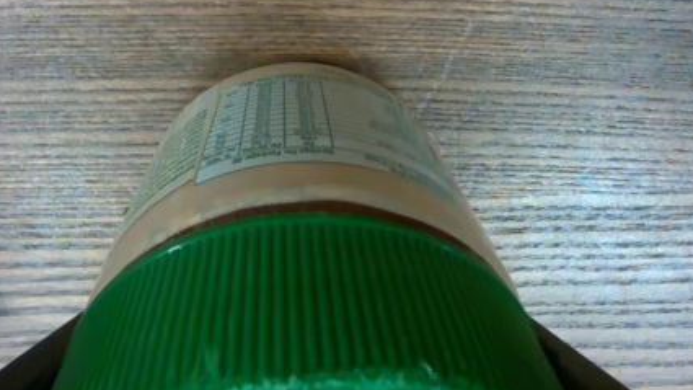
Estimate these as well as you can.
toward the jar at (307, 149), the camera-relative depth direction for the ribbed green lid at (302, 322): farther
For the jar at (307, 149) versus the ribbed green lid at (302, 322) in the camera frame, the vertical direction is up.
